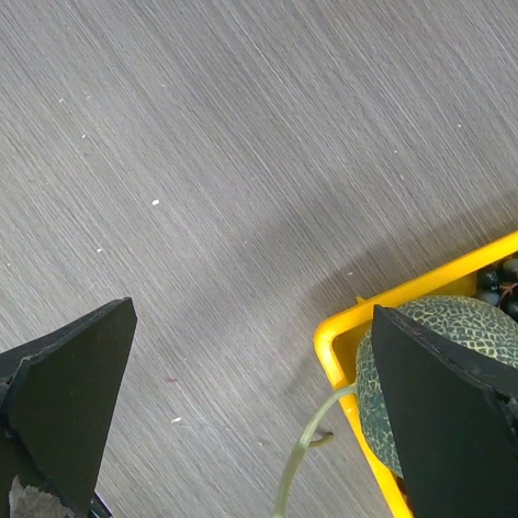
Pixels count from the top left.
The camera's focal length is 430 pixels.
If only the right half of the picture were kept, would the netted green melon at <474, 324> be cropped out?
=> No.
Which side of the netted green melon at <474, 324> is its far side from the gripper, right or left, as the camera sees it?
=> Right.
